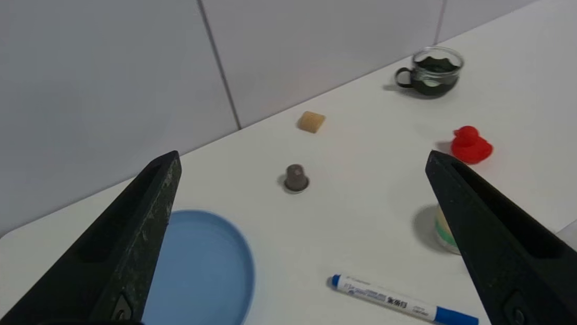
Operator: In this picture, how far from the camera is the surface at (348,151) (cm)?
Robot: I'd say 50.9cm.
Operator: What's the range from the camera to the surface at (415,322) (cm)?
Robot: Roughly 34.3cm from the viewpoint.
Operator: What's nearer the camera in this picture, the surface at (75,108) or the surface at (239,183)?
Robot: The surface at (75,108), I think.
